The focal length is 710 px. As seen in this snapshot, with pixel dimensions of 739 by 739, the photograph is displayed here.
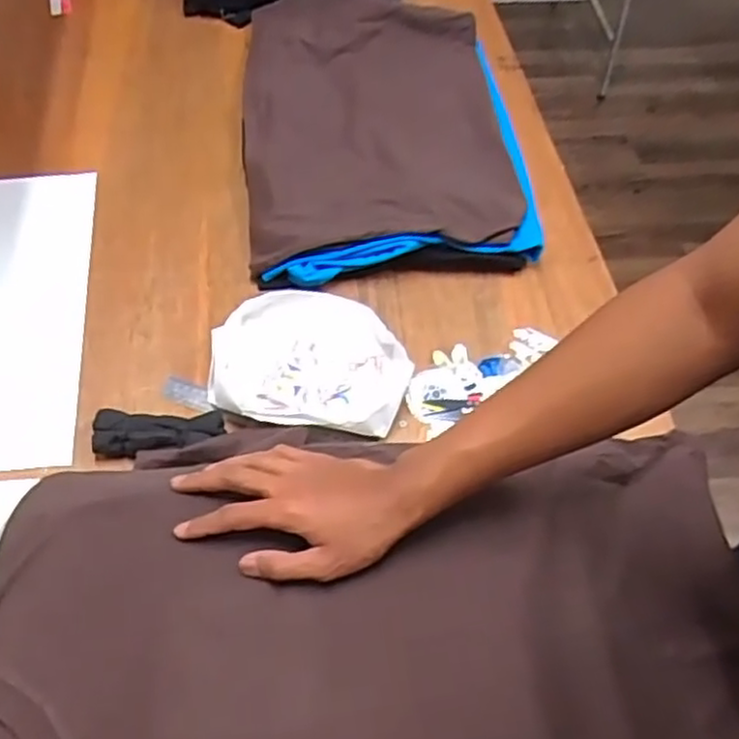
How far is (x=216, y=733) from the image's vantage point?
0.483 metres

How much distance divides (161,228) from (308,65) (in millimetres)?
362

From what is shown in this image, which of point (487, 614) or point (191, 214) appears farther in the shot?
point (191, 214)

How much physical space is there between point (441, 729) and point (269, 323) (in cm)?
42.8

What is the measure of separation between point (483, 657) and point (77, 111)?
0.943 metres

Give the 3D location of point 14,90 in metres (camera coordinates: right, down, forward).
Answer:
(-0.547, -0.430, 1.047)

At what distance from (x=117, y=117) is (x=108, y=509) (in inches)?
27.21

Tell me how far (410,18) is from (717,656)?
3.030 ft

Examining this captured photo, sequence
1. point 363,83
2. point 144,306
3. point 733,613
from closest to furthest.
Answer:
point 733,613 < point 144,306 < point 363,83

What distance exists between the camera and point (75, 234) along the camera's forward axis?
0.952 m

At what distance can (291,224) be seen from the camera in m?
0.817

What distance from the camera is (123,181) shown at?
0.931 m

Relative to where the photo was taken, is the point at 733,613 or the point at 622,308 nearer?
the point at 622,308

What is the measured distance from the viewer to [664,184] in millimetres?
2156

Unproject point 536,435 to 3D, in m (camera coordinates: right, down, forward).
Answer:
(0.111, 0.044, 0.489)

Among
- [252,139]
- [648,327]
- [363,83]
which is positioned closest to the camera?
[648,327]

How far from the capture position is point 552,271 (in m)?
0.870

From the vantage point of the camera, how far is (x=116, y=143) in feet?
3.239

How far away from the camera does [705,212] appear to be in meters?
2.109

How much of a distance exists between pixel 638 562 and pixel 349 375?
0.322 m

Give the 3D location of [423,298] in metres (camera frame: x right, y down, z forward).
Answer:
(0.061, -0.083, 0.838)

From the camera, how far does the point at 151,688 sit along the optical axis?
1.590ft

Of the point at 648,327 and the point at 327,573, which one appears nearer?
the point at 648,327
